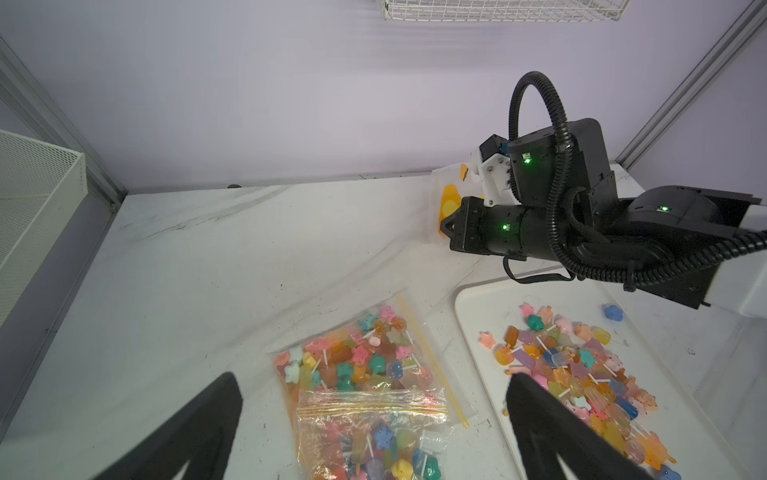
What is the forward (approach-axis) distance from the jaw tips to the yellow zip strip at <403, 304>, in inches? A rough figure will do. 11 in.
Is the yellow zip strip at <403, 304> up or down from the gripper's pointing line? Down.
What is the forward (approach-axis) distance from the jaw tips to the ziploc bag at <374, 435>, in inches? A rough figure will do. 5 in.
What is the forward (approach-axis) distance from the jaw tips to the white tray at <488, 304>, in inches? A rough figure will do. 11 in.
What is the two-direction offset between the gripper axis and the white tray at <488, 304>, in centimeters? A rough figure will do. Right 18 cm / down 20 cm.
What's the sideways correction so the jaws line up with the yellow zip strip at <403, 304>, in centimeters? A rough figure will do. Right 4 cm.
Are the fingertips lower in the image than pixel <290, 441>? No.
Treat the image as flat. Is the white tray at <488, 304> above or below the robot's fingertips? Above.
